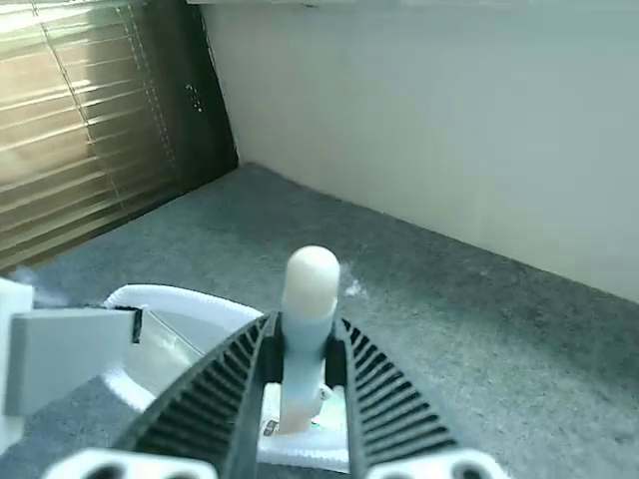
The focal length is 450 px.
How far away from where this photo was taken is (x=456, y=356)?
37.5cm

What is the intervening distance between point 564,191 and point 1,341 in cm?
41.0

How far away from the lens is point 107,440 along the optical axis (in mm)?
347

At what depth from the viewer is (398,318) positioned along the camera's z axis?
0.416m

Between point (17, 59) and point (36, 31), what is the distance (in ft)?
0.130

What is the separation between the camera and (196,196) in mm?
656

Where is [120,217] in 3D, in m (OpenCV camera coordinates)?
(-0.300, -0.033, 0.644)

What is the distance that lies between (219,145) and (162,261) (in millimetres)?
252

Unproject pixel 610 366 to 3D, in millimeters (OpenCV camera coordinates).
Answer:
(216, 98, 350)

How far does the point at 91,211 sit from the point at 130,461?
2.046ft

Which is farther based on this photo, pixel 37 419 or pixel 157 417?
pixel 37 419

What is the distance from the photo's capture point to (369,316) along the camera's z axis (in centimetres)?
42.1

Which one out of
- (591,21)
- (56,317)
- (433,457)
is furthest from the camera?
(591,21)

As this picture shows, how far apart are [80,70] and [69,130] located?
0.076 metres

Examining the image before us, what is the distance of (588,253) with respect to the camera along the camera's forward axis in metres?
0.408

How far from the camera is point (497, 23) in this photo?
1.182 ft

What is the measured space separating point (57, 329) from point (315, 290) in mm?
67

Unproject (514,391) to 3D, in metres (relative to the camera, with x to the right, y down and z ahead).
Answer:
(0.139, 0.115, 0.343)

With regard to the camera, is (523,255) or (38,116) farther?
(38,116)

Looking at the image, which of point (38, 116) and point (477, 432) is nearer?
point (477, 432)

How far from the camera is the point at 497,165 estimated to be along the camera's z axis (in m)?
0.426

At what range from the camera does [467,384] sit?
35.2 centimetres

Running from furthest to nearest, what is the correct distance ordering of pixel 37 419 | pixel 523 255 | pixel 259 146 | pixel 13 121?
pixel 259 146
pixel 13 121
pixel 523 255
pixel 37 419
